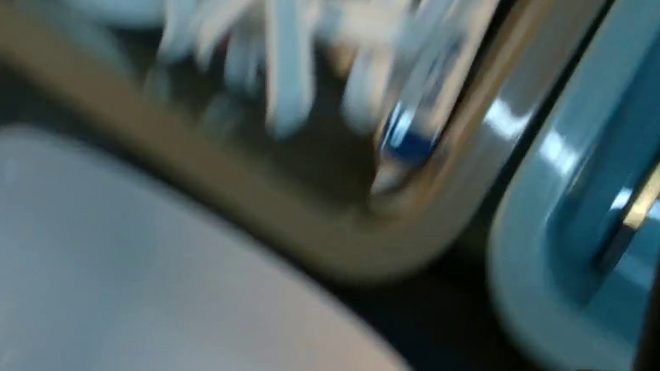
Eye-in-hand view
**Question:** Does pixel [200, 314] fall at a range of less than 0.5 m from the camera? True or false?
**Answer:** true

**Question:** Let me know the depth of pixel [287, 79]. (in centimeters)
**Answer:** The camera is 26.5 cm from pixel [287, 79].

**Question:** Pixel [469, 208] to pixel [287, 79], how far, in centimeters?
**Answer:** Approximately 8.0 cm.

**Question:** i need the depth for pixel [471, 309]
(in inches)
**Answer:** Maybe 12.0 in.

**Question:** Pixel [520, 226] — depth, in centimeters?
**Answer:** Maybe 21.7 cm.

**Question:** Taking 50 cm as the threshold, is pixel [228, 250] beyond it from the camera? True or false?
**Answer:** false

